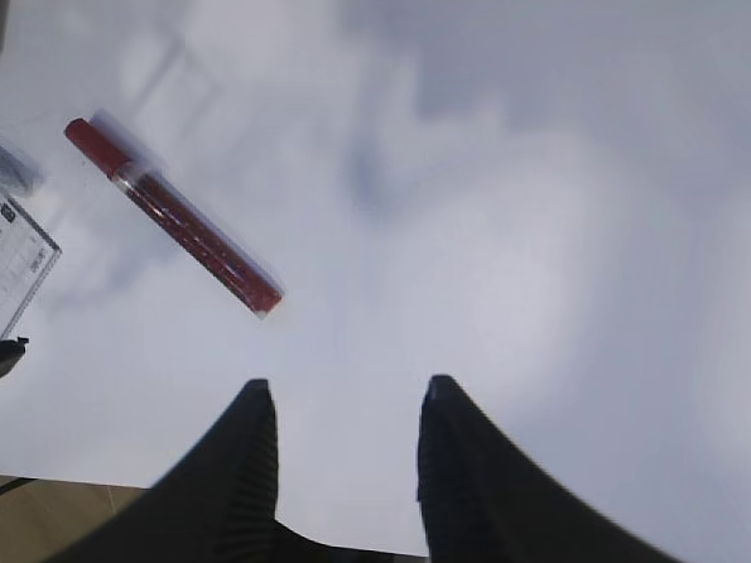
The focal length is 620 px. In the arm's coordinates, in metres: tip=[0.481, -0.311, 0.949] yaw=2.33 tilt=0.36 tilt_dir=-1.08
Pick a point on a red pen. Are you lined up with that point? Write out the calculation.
Red pen: pixel (140, 184)
Going straight down, the gripper lands at: (461, 212)
Error right in the picture ≈ -0.150 m
Error up in the picture ≈ 0.003 m
Picture right, in the arm's axes = (cos(yaw), sin(yaw)) = (cos(2.33), sin(2.33)) = (-0.688, 0.725)
Picture up, in the arm's axes = (-sin(yaw), cos(yaw)) = (-0.725, -0.688)
Move = error right · picture right + error up · picture up = -0.150 · (-0.688, 0.725) + 0.003 · (-0.725, -0.688) = (0.101, -0.111) m
Target = tip + move = (0.481, -0.311) + (0.101, -0.111) = (0.582, -0.422) m
Length of the move = √(0.101² + (-0.111)²) = 0.150 m
Lined up (within 0.02 m)? 0.150 ≥ 0.02, so no
